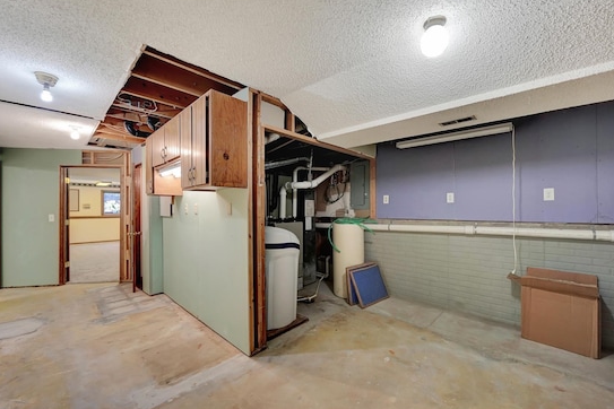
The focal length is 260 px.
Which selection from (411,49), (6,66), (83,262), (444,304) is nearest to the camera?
(411,49)

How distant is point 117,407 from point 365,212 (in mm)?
3234

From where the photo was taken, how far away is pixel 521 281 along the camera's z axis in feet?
7.56

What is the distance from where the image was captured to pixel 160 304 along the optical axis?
3.47 m

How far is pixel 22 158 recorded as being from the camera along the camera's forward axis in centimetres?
435

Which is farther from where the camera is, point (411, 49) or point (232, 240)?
point (232, 240)

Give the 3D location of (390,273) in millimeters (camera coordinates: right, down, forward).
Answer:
(1183, 975, 3491)

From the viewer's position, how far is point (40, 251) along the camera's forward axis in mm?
4391

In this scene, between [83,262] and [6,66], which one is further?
[83,262]

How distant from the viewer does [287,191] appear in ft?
13.3

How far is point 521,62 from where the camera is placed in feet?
4.89

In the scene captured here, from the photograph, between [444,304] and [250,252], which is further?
[444,304]

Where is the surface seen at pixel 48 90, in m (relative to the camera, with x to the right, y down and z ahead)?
(-2.04, -0.90, 2.21)

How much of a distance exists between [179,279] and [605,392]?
13.3 ft

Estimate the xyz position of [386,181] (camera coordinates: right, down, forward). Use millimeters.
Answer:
(1148, -326, 3612)

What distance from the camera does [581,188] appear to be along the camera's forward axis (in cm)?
221

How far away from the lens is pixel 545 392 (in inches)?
62.6

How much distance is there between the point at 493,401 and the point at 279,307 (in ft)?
5.96

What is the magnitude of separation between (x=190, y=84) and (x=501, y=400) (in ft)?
11.1

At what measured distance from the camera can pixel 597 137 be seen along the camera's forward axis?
2.14 meters

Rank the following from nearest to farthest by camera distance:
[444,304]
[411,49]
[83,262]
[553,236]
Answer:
[411,49] < [553,236] < [444,304] < [83,262]

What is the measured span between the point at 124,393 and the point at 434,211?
3.38 m

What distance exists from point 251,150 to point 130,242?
298 centimetres
